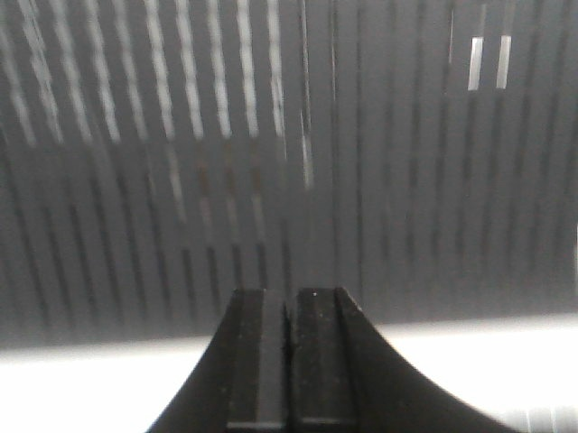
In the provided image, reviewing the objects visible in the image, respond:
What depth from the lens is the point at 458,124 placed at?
27.0cm

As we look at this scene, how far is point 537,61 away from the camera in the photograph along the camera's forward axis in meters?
0.261

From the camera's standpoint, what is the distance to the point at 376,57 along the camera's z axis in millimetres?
256

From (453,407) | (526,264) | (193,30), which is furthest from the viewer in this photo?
(526,264)

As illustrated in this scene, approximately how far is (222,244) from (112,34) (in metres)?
0.138

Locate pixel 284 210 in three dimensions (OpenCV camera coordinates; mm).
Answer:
(-4, 6, 283)

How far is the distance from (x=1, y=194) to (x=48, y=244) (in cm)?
4.0

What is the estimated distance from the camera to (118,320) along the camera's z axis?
303 mm

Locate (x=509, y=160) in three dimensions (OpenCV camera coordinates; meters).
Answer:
(0.135, -0.025, 0.278)

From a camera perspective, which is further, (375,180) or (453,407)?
(375,180)

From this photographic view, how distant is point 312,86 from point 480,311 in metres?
0.191

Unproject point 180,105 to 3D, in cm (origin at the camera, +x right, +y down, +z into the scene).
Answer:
(-6.4, -5.6, 26.1)

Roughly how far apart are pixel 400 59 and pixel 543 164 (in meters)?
0.112

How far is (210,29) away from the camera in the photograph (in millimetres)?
248

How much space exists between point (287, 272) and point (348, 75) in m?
0.131

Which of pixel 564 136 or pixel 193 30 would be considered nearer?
pixel 193 30

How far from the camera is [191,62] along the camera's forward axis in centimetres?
25.3

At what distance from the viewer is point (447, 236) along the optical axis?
0.959 ft

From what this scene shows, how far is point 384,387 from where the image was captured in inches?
2.70

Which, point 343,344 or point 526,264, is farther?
point 526,264

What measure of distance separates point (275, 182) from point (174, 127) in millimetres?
68

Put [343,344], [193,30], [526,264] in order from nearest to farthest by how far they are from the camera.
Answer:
[343,344]
[193,30]
[526,264]

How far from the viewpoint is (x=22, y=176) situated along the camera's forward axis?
0.271 meters
